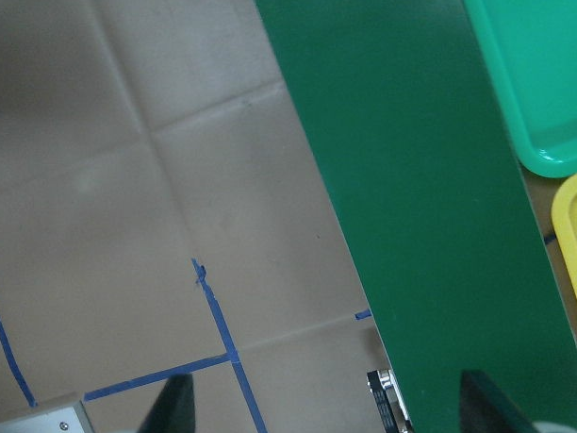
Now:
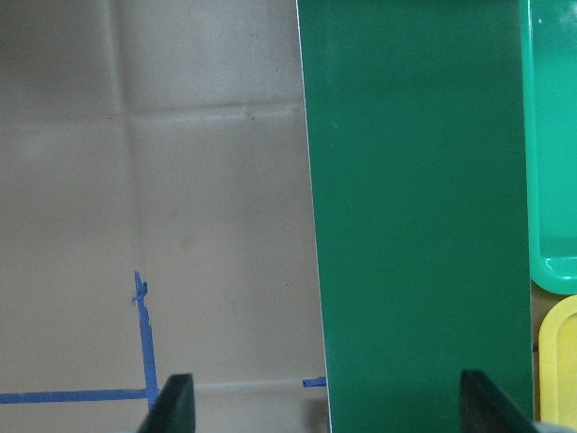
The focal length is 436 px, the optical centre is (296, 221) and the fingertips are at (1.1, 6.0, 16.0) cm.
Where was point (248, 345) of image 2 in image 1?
[300, 296]
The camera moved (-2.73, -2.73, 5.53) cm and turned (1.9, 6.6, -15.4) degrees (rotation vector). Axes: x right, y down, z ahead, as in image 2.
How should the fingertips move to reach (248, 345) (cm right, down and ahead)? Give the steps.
In image 1: (300, 296)
Lens distortion: small
Without the rotation = (300, 296) rotated by (-1.9, -6.6, 15.4) degrees = (228, 303)
Disparity in y = 303 - 345 = -42 px
Pixels from centre = 303 - 221 = 82 px
Depth = (focal length · move down - pixels from centre · move ahead) / disparity = (436 · (-2.73) - 82 · 5.53) / (-42) = (-1190.28 - 453.46) / (-42) = -1643.74 / (-42) = 39.1 cm
Right of the camera = (x - centre x) · depth / focal length = (248 - 296) · 39.1 / 436 = -4.3 cm
Down from the camera = (y - centre y) · depth / focal length = (345 - 221) · 39.1 / 436 = 11.1 cm
From the fingertips = (right, down, depth) - fingertips = (-4.3, 11.1, 39.1) - (1.1, 6.0, 16.0) = (-5.4, 5.1, 23.1) cm
Between the fingers? no
